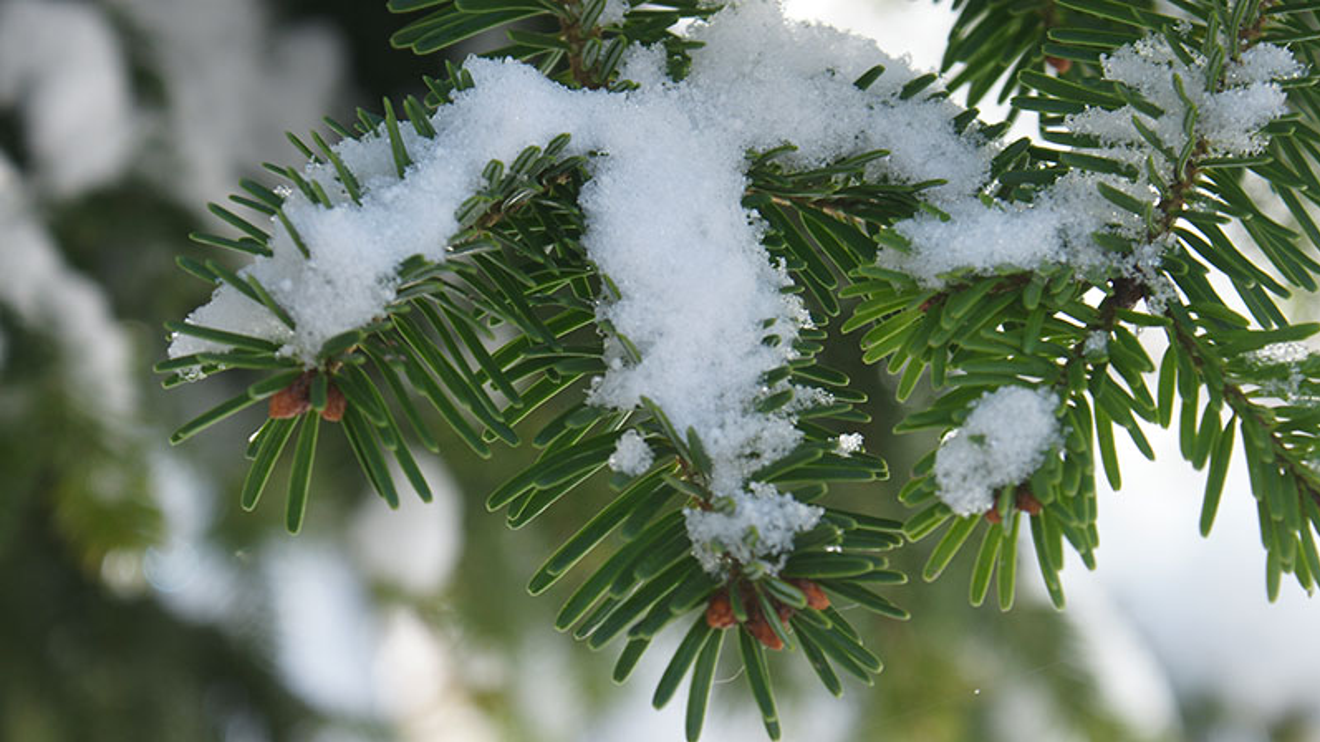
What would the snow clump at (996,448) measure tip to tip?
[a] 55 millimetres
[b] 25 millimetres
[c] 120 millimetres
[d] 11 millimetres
b
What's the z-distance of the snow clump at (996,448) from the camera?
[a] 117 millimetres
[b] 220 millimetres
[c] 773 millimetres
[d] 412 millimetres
b
